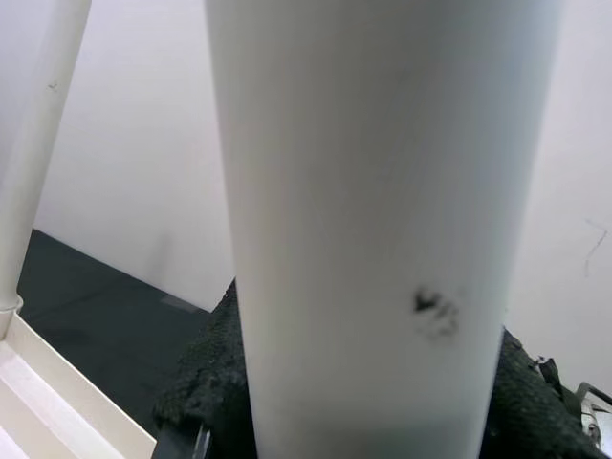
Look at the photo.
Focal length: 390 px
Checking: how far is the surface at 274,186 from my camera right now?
2.0 inches
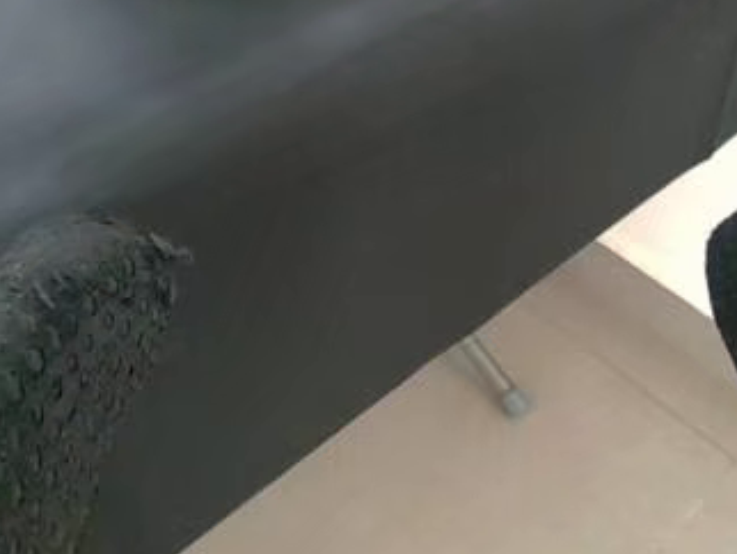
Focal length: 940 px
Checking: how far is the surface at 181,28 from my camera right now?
7.1 inches
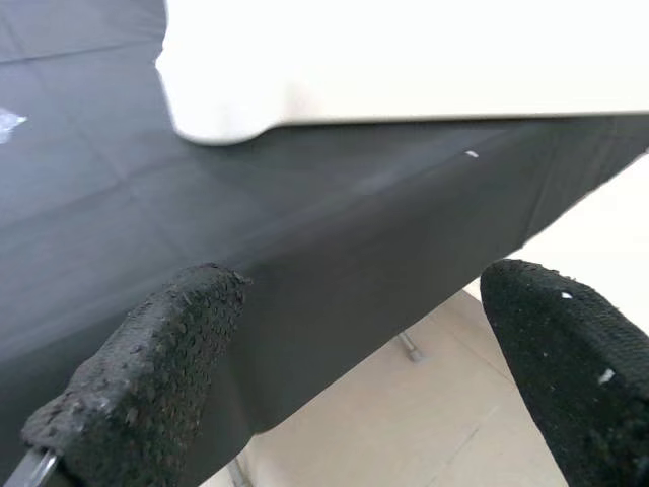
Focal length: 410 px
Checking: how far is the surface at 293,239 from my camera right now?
6.6 inches
